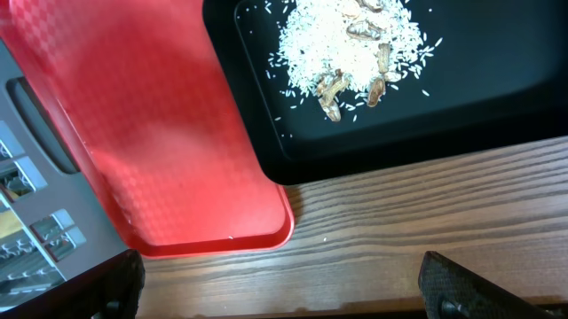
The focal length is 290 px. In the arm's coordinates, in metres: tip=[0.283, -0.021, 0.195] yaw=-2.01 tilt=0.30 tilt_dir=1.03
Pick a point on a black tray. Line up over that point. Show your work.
Black tray: at (493, 79)
Going straight down, the gripper lands at: (345, 117)
Gap right in the picture ≈ 0.112 m
Gap up in the picture ≈ 0.041 m
Picture right, in the arm's axes = (cos(yaw), sin(yaw)) = (cos(-2.01), sin(-2.01)) = (-0.425, -0.905)
Picture up, in the arm's axes = (-sin(yaw), cos(yaw)) = (0.905, -0.425)
Move = gap right × picture right + gap up × picture up = 0.112 × (-0.425, -0.905) + 0.041 × (0.905, -0.425) = (-0.010, -0.119) m
New position = tip + move = (0.283, -0.021) + (-0.010, -0.119) = (0.273, -0.140) m
Length of the move = √((-0.010)² + (-0.119)²) = 0.119 m
Already lined up (within 0.02 m)? 0.119 ≥ 0.02, so no
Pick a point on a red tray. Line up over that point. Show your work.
Red tray: at (115, 57)
Going straight down, the gripper lands at: (345, 117)
Gap right in the picture ≈ -0.270 m
Gap up in the picture ≈ 0.048 m
Picture right, in the arm's axes = (cos(yaw), sin(yaw)) = (cos(-2.01), sin(-2.01)) = (-0.425, -0.905)
Picture up, in the arm's axes = (-sin(yaw), cos(yaw)) = (0.905, -0.425)
Move = gap right × picture right + gap up × picture up = -0.270 × (-0.425, -0.905) + 0.048 × (0.905, -0.425) = (0.158, 0.224) m
New position = tip + move = (0.283, -0.021) + (0.158, 0.224) = (0.441, 0.203) m
Length of the move = √(0.158² + 0.224²) = 0.274 m
Already lined up (within 0.02 m)? 0.274 ≥ 0.02, so no
